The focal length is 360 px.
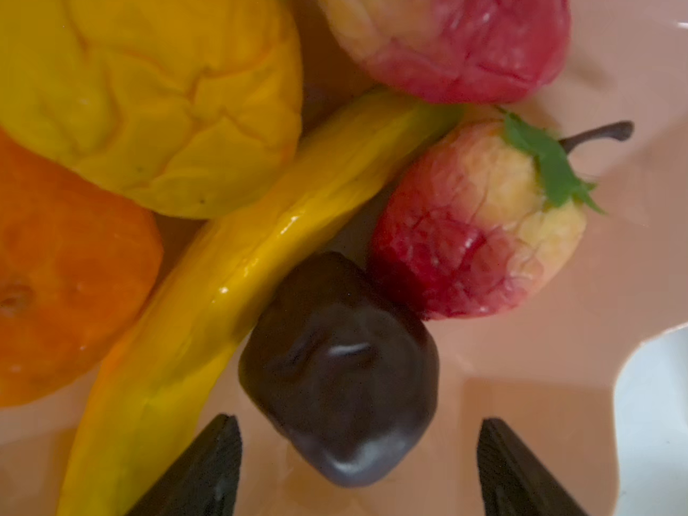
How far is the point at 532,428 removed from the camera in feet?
0.457

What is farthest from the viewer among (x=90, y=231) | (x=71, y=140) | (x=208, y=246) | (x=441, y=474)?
(x=441, y=474)

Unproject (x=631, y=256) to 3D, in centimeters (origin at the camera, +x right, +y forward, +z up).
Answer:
(9.7, 11.5, 0.1)

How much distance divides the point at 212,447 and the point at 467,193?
83 mm

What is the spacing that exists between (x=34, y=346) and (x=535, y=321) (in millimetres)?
151

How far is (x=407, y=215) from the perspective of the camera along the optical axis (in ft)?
0.333

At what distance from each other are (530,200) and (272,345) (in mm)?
77

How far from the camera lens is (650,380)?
198 mm

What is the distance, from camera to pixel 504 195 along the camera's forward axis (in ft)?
0.285

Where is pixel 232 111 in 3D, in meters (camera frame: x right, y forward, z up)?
(-0.020, 0.065, 0.025)

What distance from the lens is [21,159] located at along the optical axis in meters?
0.073

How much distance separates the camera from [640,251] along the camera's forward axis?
11.3 cm

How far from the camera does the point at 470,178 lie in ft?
0.290

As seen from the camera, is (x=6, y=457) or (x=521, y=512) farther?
(x=6, y=457)

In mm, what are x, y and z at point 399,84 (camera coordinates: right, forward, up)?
(13, 80, 38)

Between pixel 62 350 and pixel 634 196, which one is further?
pixel 634 196

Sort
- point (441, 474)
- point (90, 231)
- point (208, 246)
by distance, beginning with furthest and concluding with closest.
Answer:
point (441, 474)
point (208, 246)
point (90, 231)

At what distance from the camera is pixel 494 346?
145mm

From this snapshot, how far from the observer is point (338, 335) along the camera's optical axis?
0.097 m

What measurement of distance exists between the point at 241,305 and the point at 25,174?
5.5 centimetres

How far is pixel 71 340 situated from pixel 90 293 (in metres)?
0.010

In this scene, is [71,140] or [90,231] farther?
[90,231]

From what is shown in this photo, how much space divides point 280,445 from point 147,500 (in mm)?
83
